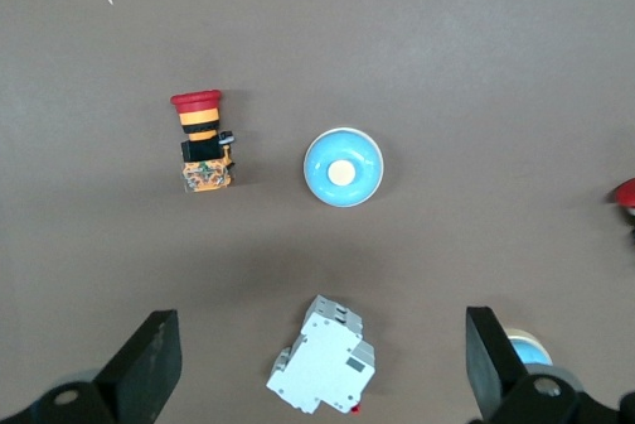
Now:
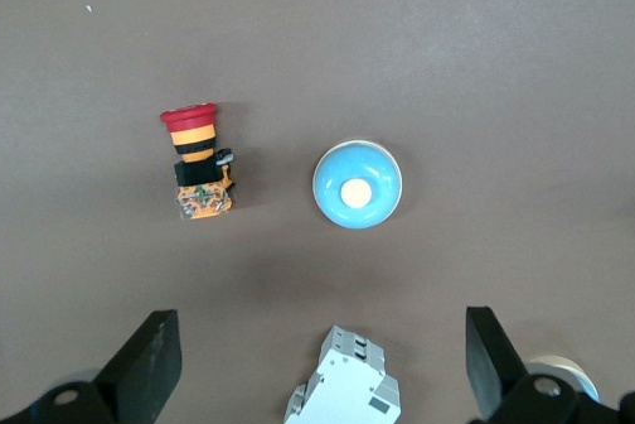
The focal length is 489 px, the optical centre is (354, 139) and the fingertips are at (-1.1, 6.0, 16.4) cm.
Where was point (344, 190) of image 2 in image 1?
[331, 170]
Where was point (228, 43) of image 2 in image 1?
[234, 37]
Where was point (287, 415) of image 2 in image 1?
[273, 372]
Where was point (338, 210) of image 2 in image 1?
[325, 188]
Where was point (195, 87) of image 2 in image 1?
[203, 76]
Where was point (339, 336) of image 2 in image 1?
[322, 303]
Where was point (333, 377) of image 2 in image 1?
[315, 338]
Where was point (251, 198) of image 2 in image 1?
[248, 177]
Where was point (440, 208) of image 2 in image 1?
[416, 192]
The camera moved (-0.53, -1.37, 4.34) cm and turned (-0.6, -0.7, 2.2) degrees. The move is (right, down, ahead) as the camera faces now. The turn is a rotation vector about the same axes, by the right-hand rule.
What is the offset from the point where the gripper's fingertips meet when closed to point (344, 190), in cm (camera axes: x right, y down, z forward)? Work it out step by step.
Same point in image 1: (331, 170)
Lens distortion: small
With the camera's turn undone = (331, 170) rotated by (0.6, 0.7, -2.2) degrees = (338, 166)
Disparity in y = 166 - 190 = -24 px
Pixels from centre = 166 - 139 = 27 px
Depth = (focal length · move down - pixels from centre · move ahead) / disparity = (489 · (-1.37) - 27 · 4.34) / (-24) = (-669.93 - 117.18) / (-24) = -787.11 / (-24) = 32.8 cm
Right of the camera = (x - centre x) · depth / focal length = (344 - 354) · 32.8 / 489 = -0.7 cm
Down from the camera = (y - centre y) · depth / focal length = (190 - 139) · 32.8 / 489 = 3.4 cm
From the fingertips = (right, down, depth) - fingertips = (-0.7, 3.4, 32.8) - (-1.1, 6.0, 16.4) = (0.4, -2.6, 16.4) cm
Is that point where the fingertips would close? no
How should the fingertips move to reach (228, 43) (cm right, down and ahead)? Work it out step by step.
Same point in image 1: (234, 37)
Lens distortion: small
With the camera's turn undone = (234, 37) rotated by (0.6, 0.7, -2.2) degrees = (236, 37)
Disparity in x = 236 - 228 = 8 px, too small to triangulate
Depth ≈ 35.2 cm
Right of the camera = (x - centre x) · depth / focal length = (228 - 354) · 35.2 / 489 = -9.1 cm
Down from the camera = (y - centre y) · depth / focal length = (43 - 139) · 35.2 / 489 = -6.9 cm
From the fingertips = (right, down, depth) - fingertips = (-9.1, -6.9, 35.2) - (-1.1, 6.0, 16.4) = (-8.0, -12.9, 18.8) cm
Is that point where the fingertips would close? no
